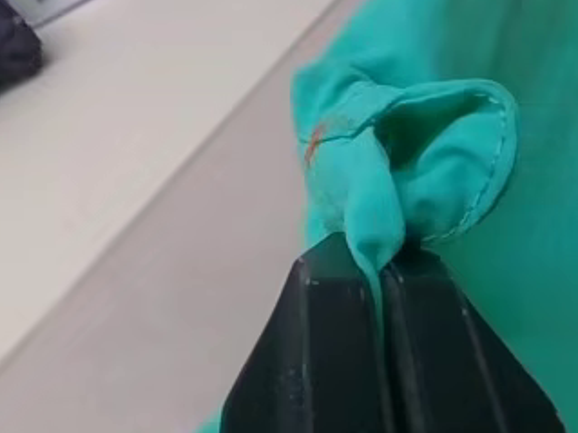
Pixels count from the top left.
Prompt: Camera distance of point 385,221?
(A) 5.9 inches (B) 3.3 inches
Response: (B)

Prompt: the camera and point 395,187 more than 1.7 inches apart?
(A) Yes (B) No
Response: (A)

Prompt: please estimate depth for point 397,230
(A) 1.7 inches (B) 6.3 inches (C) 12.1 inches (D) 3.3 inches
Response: (D)

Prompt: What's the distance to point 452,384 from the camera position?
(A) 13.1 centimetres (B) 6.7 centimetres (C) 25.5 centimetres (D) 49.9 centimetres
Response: (B)

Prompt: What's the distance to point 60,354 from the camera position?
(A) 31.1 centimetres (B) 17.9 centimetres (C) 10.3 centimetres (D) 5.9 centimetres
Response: (A)

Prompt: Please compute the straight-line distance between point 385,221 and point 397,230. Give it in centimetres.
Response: 0.2 centimetres

